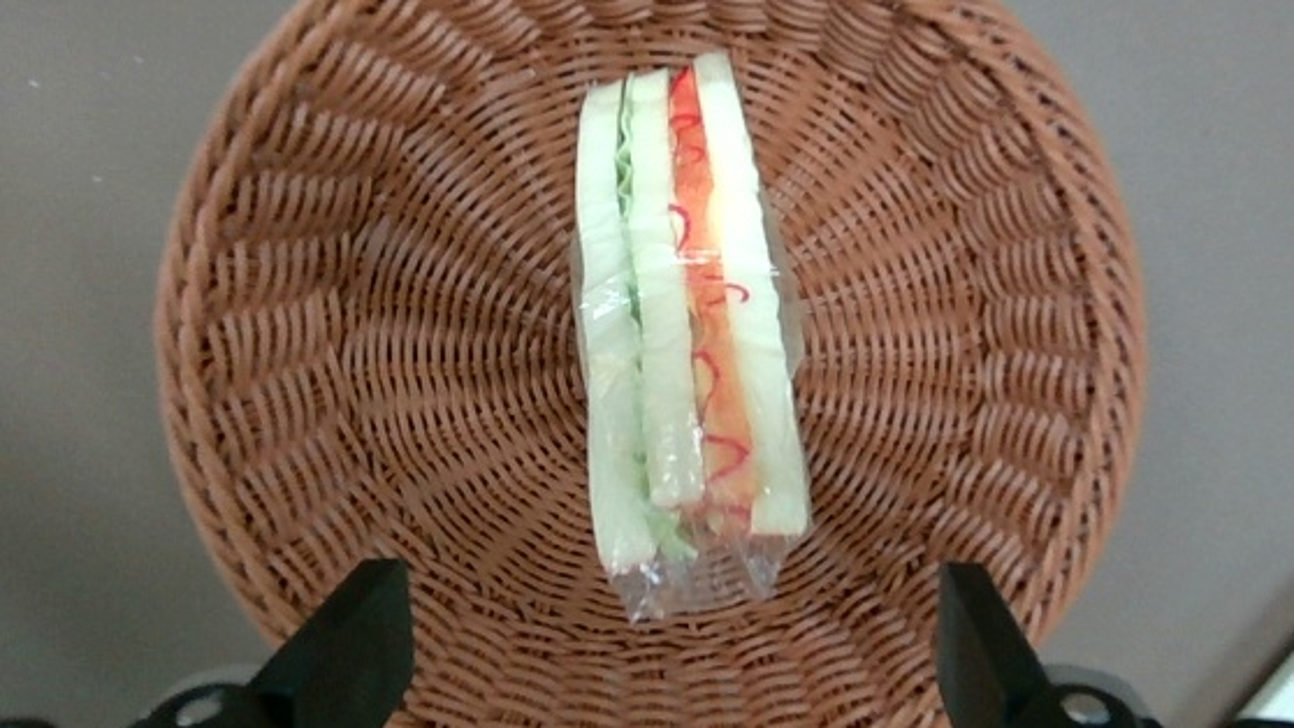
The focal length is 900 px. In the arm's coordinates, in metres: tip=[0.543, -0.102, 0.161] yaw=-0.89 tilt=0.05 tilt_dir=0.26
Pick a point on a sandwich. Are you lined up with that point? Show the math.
Sandwich: at (685, 332)
Spot straight below the gripper: (688, 513)
Offset right in the picture: about -0.001 m
Offset up in the picture: about 0.035 m
Picture right, in the arm's axes = (cos(yaw), sin(yaw)) = (cos(-0.89), sin(-0.89)) = (0.629, -0.777)
Picture up, in the arm's axes = (-sin(yaw), cos(yaw)) = (0.777, 0.629)
Move = offset right * picture right + offset up * picture up = -0.001 * (0.629, -0.777) + 0.035 * (0.777, 0.629) = (0.027, 0.023) m
Target = tip + move = (0.543, -0.102) + (0.027, 0.023) = (0.570, -0.079) m
Distance to move = sqrt(0.027^2 + 0.023^2) = 0.035 m
Lined up (within 0.02 m)? 0.035 >= 0.02, so no
